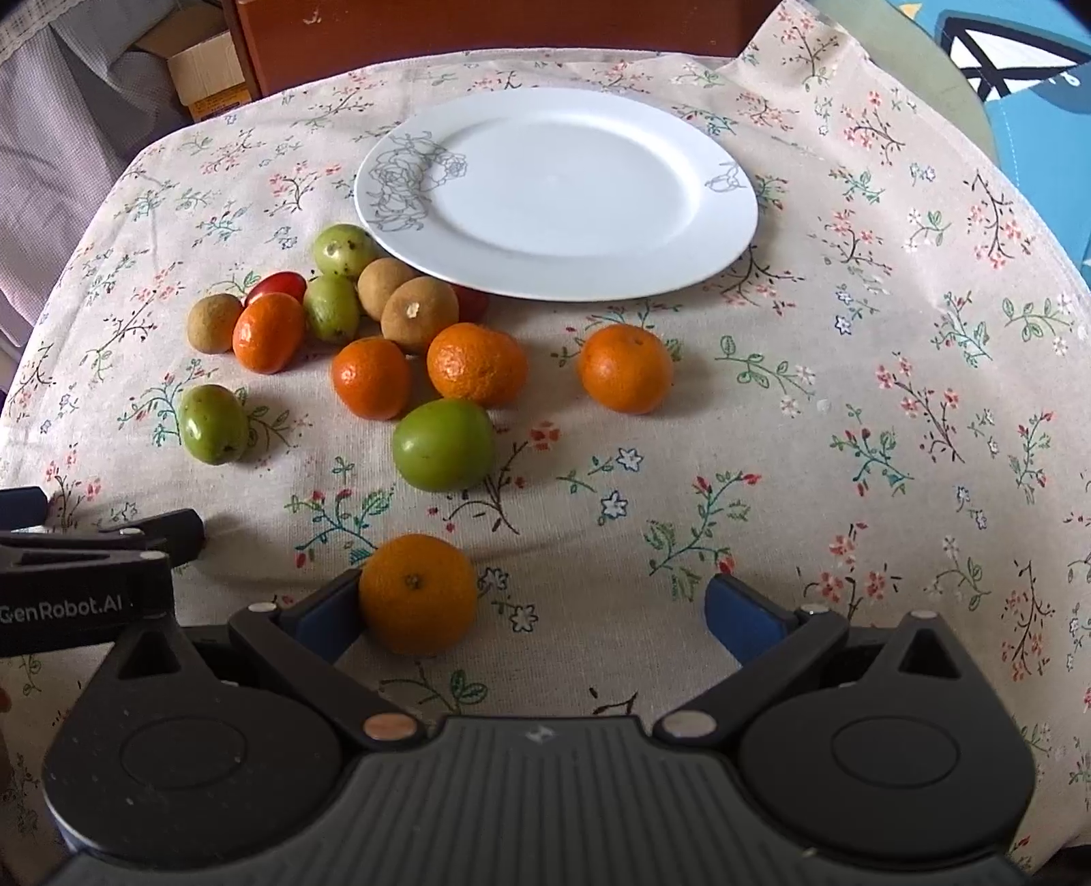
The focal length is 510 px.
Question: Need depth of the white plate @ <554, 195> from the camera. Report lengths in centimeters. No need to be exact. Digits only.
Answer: 23

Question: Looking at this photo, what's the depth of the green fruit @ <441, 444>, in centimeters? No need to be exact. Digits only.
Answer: 15

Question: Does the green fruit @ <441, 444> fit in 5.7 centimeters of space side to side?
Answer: Yes

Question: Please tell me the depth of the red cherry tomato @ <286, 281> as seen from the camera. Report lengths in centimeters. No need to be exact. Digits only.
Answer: 19

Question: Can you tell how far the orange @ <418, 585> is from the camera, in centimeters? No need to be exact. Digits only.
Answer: 13

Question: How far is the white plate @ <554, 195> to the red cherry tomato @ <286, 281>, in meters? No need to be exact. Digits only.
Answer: 0.14

